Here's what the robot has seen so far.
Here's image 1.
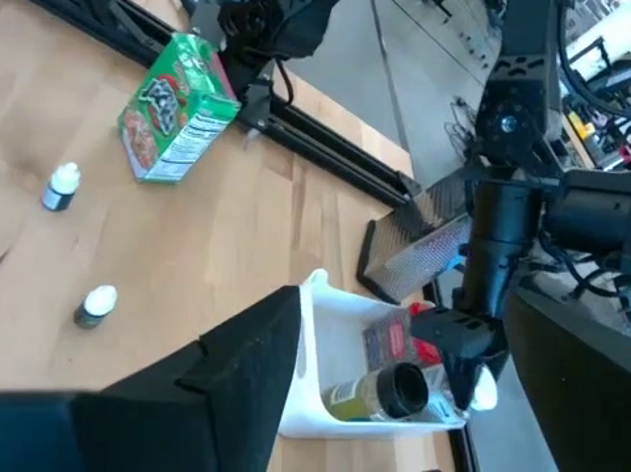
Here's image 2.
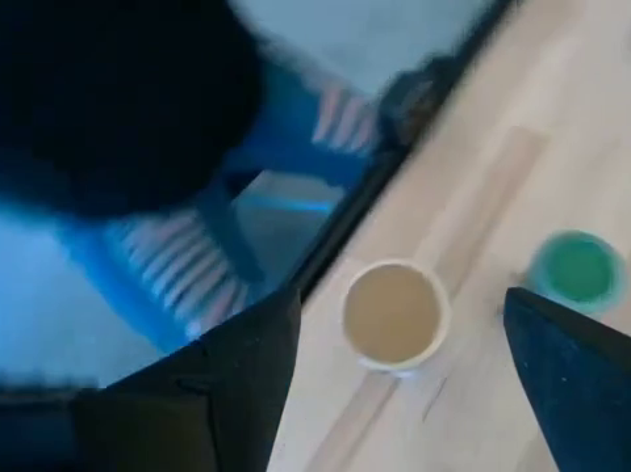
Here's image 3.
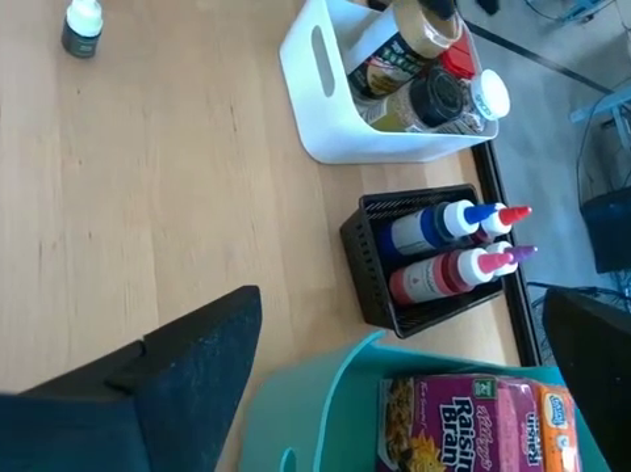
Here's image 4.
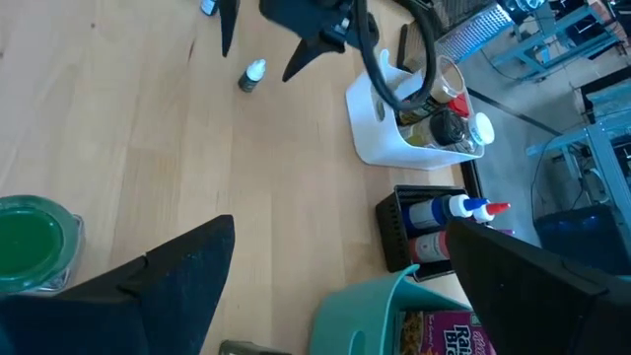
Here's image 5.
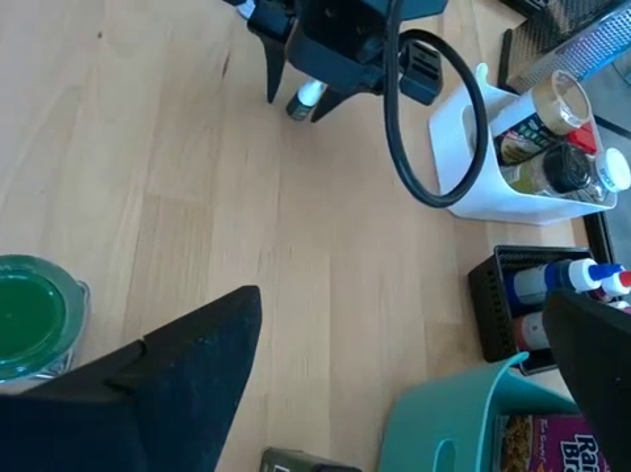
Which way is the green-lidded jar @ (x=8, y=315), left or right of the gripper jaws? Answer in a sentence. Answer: I'd say left.
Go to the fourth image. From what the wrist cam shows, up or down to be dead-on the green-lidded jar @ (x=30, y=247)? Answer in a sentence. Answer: I'd say down.
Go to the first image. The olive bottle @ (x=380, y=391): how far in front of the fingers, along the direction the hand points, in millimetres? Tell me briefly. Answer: Looks like 195 mm.
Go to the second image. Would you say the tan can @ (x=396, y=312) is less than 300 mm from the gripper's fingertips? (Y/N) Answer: Y
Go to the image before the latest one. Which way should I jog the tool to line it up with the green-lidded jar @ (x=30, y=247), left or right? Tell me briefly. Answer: Left, I think.
